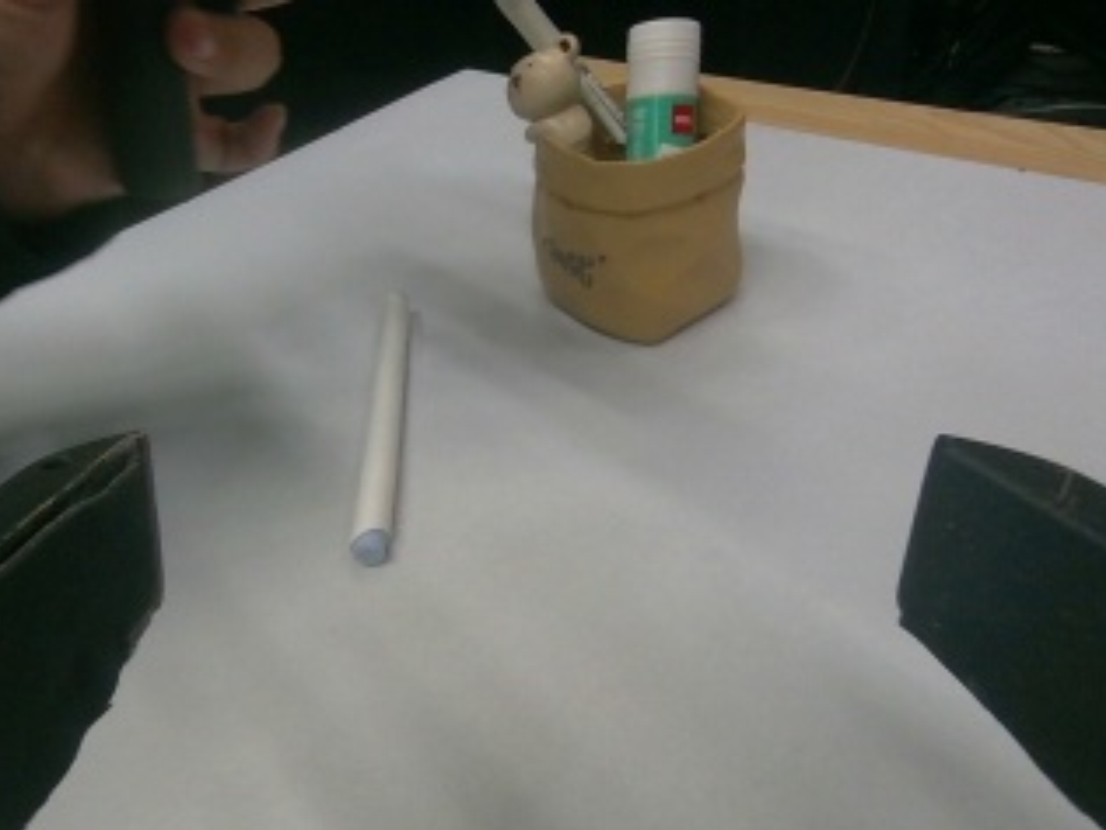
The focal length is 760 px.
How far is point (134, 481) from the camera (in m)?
0.081
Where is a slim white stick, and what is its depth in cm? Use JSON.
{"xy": [386, 411], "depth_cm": 28.5}
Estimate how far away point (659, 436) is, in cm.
26.0
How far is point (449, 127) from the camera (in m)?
0.513
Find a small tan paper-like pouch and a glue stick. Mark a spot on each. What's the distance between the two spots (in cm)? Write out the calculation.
Small tan paper-like pouch: pixel (635, 218), depth ≈ 26.2 cm
Glue stick: pixel (659, 40), depth ≈ 26.5 cm
Gap in the image plane ≈ 6.5 cm
Depth gap = 26.5 - 26.2 = 0.3 cm
Straight-line distance = √(gap in the image plane² + depth gap²) = √(6.5² + 0.3²) = 6.5 cm
